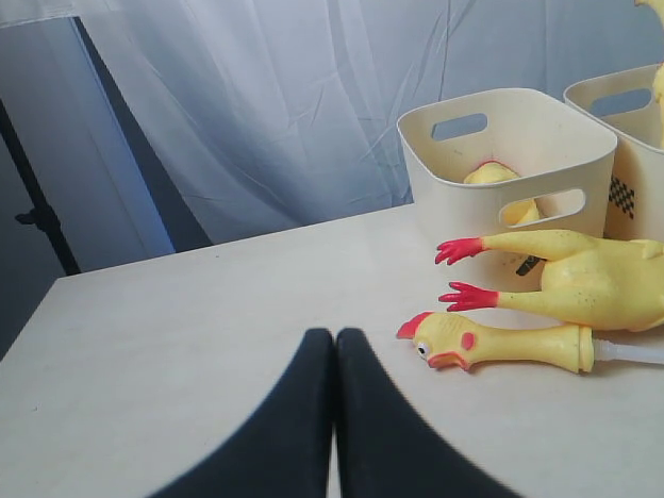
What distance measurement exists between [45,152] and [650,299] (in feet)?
3.452

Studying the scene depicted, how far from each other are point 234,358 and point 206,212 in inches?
22.61

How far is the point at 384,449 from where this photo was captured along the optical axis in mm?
72

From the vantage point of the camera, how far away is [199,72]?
33.37 inches

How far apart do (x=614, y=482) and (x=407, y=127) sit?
0.435m

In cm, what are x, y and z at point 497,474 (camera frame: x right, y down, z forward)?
(12.2, 16.6, 40.0)

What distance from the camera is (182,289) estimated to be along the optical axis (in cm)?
69.6

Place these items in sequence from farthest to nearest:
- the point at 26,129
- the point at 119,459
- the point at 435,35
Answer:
the point at 26,129
the point at 435,35
the point at 119,459

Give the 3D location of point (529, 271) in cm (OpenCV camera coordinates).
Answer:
(19.6, 2.2, 52.4)

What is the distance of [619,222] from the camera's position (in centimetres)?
55.5

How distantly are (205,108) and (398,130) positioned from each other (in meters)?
0.414

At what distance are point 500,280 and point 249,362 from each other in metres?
0.270

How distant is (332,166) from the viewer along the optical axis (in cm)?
91.0

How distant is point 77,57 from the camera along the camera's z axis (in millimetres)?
923

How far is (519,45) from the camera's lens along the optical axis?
0.782m

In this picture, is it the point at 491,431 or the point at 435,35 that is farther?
the point at 435,35

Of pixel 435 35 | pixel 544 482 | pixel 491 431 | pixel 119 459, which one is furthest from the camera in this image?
pixel 435 35

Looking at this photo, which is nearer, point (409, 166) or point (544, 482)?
point (544, 482)

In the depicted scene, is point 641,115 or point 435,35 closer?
point 641,115

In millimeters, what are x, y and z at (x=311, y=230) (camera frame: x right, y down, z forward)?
(-30, -27, 758)

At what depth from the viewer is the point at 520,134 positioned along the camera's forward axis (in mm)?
670

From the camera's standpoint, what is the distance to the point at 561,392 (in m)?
0.446

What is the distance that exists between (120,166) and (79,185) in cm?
10.7
